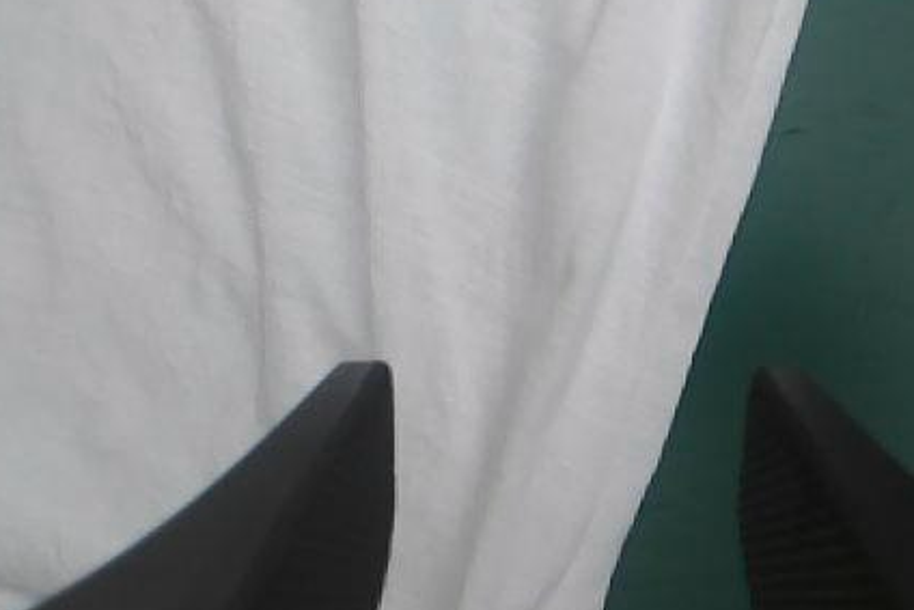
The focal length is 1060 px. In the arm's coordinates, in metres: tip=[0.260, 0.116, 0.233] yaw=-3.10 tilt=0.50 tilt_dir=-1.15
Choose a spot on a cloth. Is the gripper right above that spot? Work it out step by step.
Cloth: at (315, 33)
Going straight down, the gripper lands at: (674, 348)
Offset right in the image ≈ -0.099 m
Offset up in the image ≈ 0.082 m
Image right, in the arm's axes = (cos(yaw), sin(yaw)) = (cos(-3.10), sin(-3.10)) = (-0.999, -0.042)
Image up, in the arm's axes = (-sin(yaw), cos(yaw)) = (0.042, -0.999)
Move = offset right · image right + offset up · image up = -0.099 · (-0.999, -0.042) + 0.082 · (0.042, -0.999) = (0.102, -0.078) m
New position = tip + move = (0.260, 0.116) + (0.102, -0.078) = (0.362, 0.038) m
Length of the move = √(0.102² + (-0.078)²) = 0.128 m
Lined up (within 0.02 m)? 0.128 ≥ 0.02, so no
